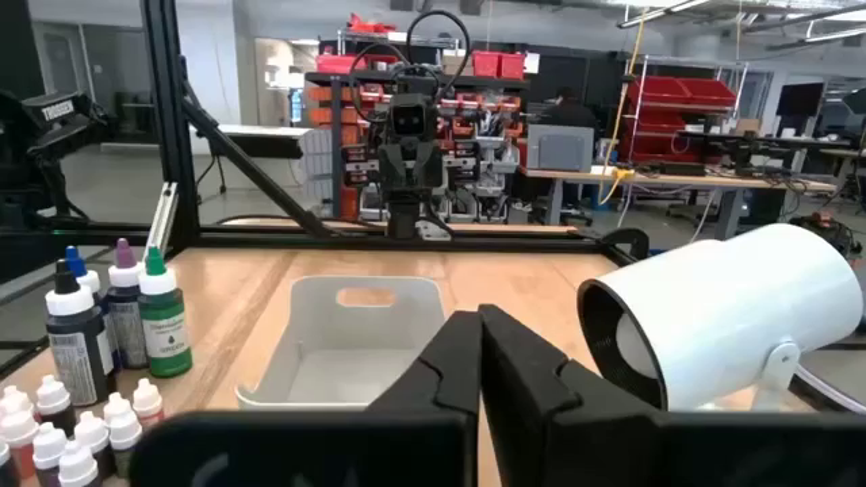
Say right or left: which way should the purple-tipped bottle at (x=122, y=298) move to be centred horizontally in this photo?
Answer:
Right
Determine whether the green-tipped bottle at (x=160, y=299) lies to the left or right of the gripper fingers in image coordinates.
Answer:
Left
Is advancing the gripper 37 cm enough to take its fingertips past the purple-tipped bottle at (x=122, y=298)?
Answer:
Yes
